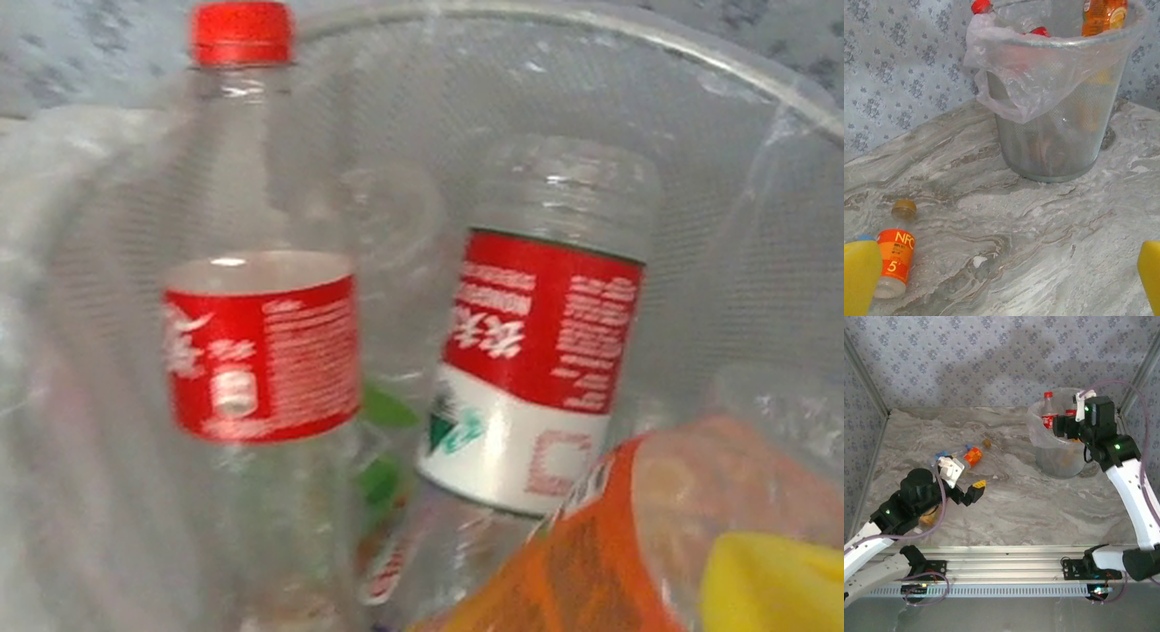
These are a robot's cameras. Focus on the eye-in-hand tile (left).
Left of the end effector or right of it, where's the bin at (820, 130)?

Right.

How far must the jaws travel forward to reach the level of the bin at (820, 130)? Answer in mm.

174 mm.

